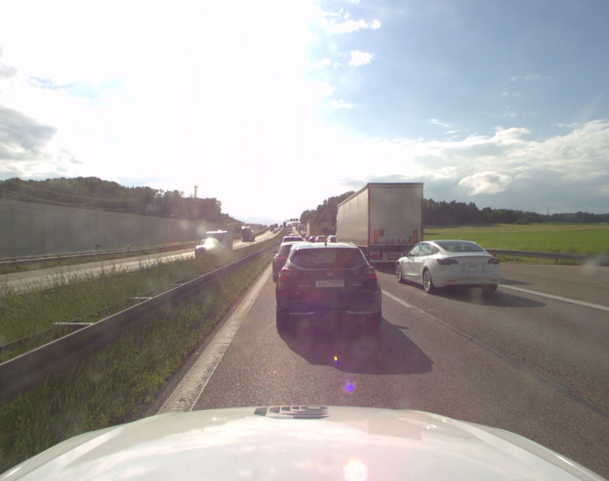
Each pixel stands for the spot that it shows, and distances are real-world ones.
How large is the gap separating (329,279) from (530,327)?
3.43 m

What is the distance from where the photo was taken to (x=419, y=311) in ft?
29.9

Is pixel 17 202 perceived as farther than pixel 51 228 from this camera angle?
No

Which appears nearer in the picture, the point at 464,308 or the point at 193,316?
the point at 193,316

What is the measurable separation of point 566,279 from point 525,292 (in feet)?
14.8

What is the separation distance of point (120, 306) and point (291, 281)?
8.82 feet

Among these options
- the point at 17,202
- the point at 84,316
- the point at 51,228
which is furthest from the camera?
the point at 51,228

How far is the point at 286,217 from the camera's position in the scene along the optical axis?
740cm

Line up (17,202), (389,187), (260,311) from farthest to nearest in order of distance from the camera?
(17,202)
(389,187)
(260,311)

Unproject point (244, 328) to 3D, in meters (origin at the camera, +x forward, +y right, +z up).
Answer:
(7.67, -1.04, -1.49)

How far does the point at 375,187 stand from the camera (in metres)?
21.0

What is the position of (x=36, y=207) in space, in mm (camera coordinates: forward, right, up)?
(42706, -26290, 3170)

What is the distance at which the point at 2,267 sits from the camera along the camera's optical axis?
28247mm

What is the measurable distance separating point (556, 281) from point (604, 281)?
1.54 m

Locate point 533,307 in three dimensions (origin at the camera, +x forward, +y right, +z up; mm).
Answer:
(9676, 4798, -1389)

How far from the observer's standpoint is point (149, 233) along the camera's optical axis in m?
77.2

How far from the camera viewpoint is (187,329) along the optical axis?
6721 millimetres

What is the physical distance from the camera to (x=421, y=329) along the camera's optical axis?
747cm

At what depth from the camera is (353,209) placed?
2609 centimetres

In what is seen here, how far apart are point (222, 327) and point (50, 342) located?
3.69 meters

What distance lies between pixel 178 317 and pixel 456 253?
772cm

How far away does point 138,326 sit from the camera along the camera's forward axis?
579 cm

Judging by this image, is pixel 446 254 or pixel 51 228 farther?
pixel 51 228
